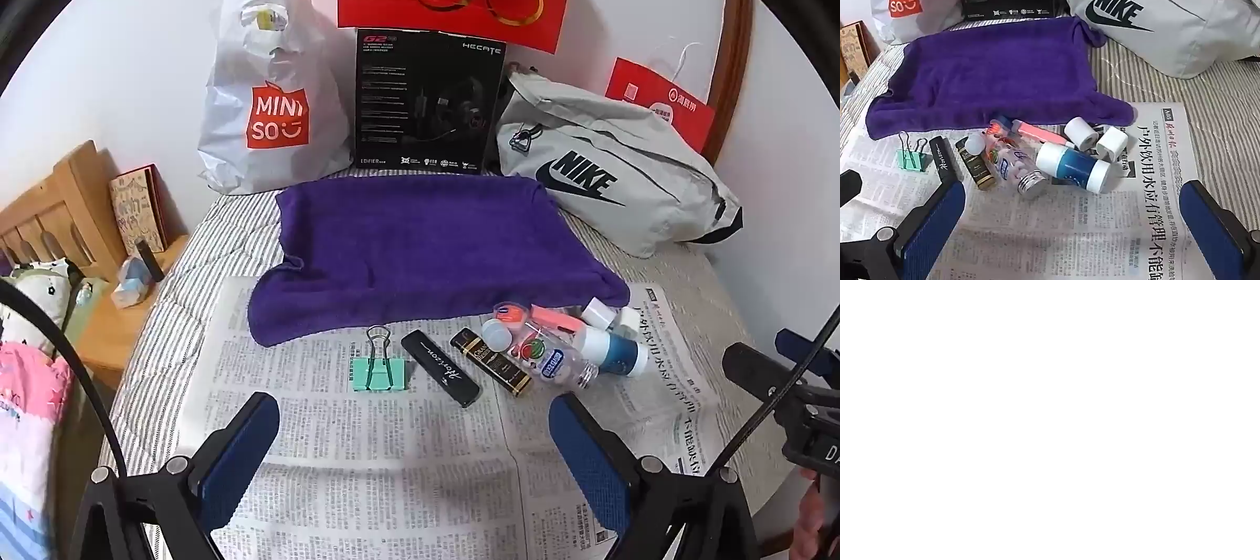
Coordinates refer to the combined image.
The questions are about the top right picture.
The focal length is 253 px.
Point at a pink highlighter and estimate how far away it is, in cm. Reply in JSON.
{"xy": [1035, 132], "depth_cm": 30.9}
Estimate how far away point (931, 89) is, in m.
0.37
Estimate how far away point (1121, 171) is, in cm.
28.1
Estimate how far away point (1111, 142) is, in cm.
27.9
